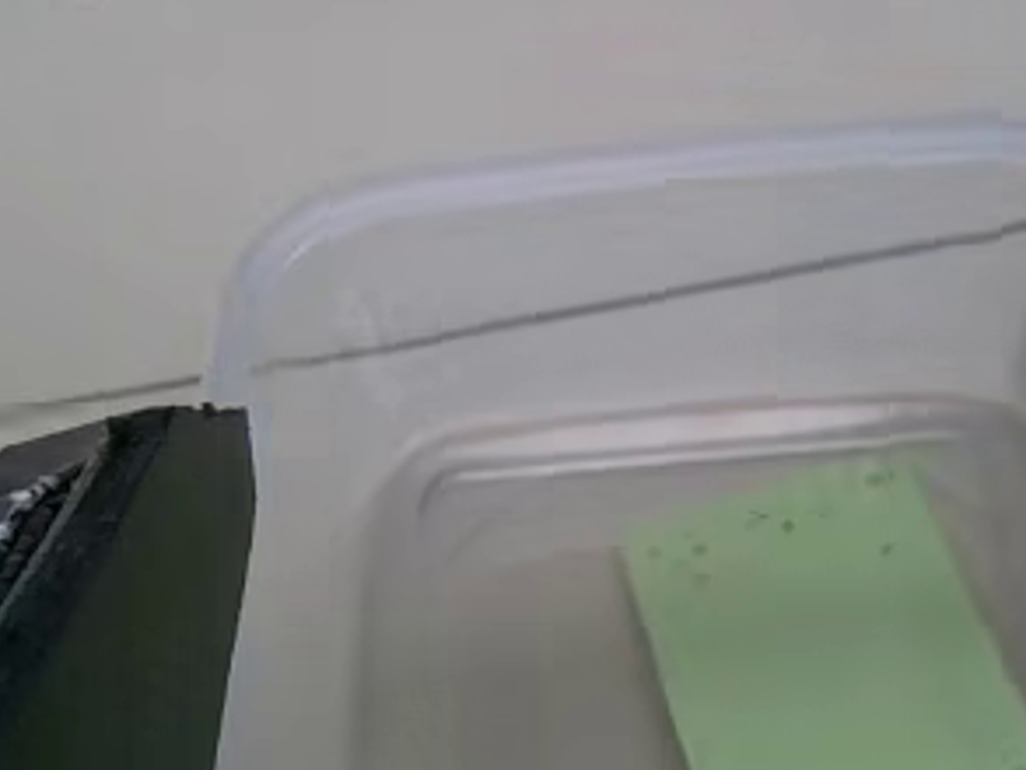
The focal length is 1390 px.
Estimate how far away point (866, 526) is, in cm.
21.9
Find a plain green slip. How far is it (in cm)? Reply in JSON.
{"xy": [852, 687], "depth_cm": 20.5}
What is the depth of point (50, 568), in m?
0.070
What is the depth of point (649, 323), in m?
0.242
